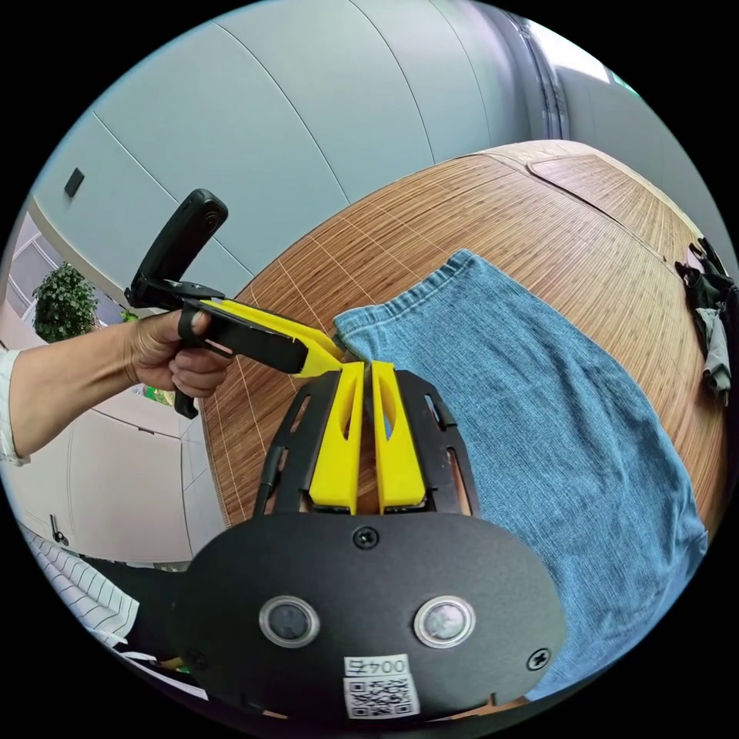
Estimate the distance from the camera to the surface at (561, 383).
169 mm.

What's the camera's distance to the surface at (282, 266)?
It's about 361 mm away.

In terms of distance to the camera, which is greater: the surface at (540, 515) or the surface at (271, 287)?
The surface at (271, 287), it's more distant.

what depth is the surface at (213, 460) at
Estimated at 273 mm.

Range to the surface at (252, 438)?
About 262 mm from the camera.

